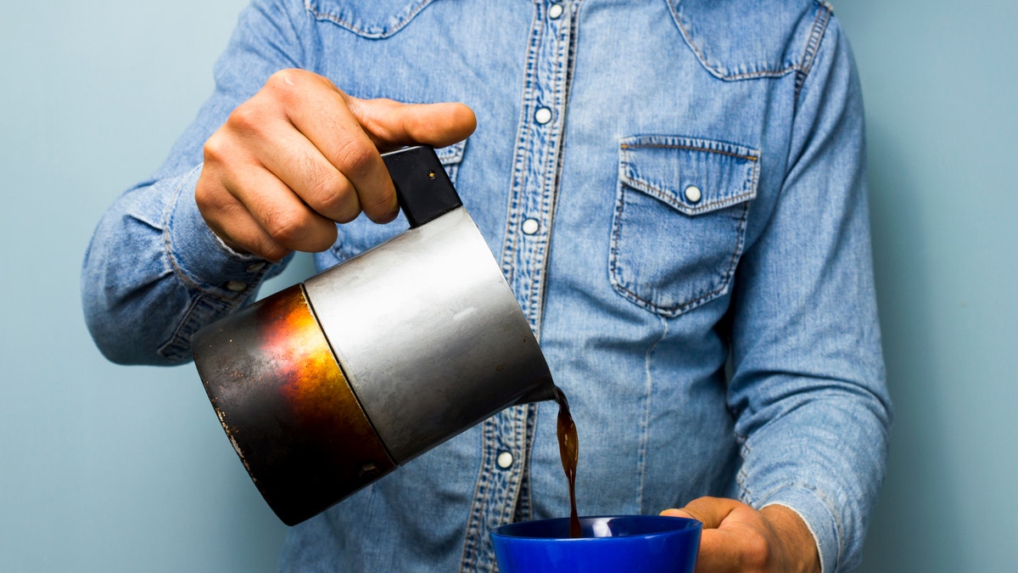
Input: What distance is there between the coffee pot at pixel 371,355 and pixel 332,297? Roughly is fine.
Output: around 0.04 m
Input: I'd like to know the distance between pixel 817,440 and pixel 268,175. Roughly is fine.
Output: around 0.41 m
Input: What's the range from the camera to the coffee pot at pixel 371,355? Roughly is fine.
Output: around 0.61 m
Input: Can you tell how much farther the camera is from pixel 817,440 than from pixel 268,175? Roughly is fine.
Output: around 0.18 m
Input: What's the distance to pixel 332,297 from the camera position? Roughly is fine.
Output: around 0.62 m
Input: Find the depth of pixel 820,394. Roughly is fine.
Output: around 0.89 m
